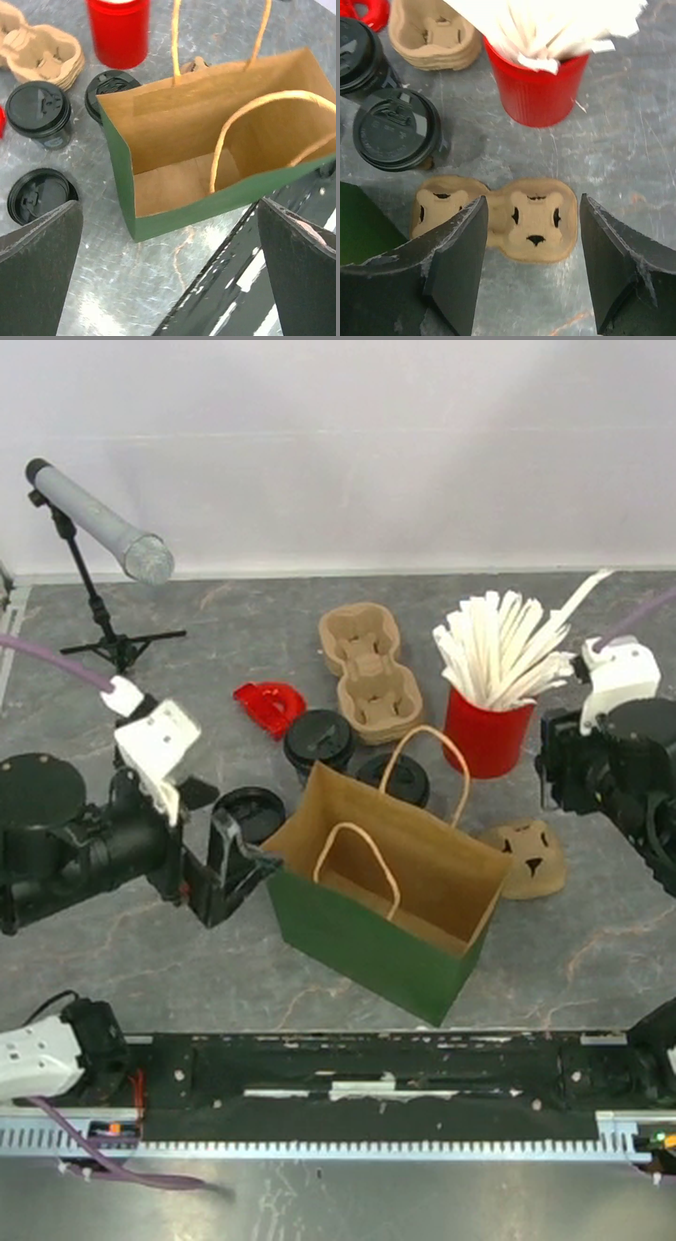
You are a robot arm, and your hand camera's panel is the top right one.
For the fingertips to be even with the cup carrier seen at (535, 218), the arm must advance 3.6 in.
